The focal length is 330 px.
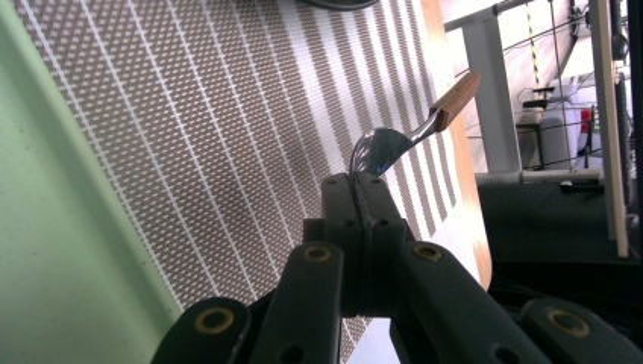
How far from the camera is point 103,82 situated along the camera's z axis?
0.093 metres

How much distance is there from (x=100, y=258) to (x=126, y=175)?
24 mm

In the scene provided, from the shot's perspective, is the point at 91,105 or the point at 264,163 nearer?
the point at 91,105

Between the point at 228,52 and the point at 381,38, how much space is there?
4.39 inches

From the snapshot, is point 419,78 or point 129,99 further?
point 419,78

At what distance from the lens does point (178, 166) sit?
10.9 centimetres

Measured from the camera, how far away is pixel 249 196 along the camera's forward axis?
0.129m

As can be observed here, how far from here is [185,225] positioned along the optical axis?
4.34 inches

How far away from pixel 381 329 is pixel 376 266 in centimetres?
13.2

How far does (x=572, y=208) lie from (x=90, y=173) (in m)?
1.415

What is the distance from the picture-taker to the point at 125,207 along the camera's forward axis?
96 mm

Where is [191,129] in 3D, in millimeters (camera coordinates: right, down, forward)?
(-44, -18, 112)

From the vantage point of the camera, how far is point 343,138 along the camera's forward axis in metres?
0.171

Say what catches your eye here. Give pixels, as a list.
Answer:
- wooden handle (457, 94)
- metal tines (382, 143)

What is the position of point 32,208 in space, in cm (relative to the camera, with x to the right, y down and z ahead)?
(-7.0, 0.7, 7.9)

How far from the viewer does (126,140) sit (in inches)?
3.84

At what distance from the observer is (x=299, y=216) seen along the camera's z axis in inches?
5.83

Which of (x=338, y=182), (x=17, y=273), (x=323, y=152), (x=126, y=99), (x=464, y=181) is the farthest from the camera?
(x=464, y=181)
